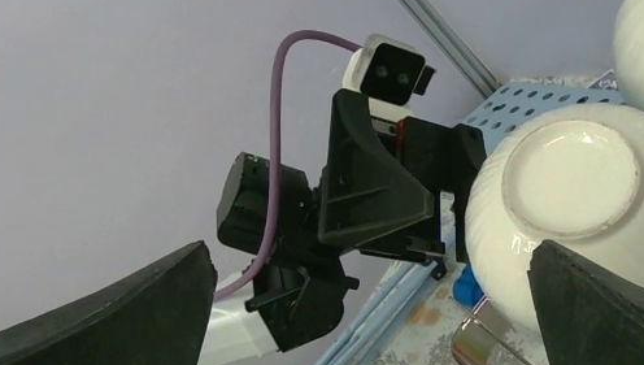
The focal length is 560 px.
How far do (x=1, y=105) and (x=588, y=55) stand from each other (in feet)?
2.744

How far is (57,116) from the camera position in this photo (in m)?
0.783

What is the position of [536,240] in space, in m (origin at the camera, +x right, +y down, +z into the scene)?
(0.086, 0.023, 0.217)

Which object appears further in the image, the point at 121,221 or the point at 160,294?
the point at 121,221

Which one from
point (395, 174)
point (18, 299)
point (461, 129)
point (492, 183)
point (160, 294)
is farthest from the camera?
point (18, 299)

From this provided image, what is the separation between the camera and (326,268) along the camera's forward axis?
44.9 centimetres

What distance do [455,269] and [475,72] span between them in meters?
0.415

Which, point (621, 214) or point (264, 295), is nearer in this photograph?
point (621, 214)

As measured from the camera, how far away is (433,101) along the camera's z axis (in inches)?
41.13

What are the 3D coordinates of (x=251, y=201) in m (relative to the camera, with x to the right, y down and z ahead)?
(-0.049, 0.014, 0.404)

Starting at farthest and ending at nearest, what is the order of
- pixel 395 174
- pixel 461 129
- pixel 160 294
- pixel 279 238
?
pixel 279 238 > pixel 461 129 > pixel 395 174 > pixel 160 294

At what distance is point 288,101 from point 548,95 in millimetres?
427

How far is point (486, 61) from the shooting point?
1041mm

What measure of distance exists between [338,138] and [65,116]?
564 mm

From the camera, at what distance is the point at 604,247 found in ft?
0.665

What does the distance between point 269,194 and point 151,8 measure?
0.523m

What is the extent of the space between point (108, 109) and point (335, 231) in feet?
1.921

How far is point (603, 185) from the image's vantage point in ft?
0.679

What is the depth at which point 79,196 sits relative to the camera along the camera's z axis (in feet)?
2.650

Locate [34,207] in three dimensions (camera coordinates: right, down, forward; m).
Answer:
(-0.383, 0.033, 0.787)

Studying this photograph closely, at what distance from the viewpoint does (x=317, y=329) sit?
1.500ft

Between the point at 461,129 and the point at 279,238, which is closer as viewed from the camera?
the point at 461,129

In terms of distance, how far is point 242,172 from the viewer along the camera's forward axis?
0.405 meters
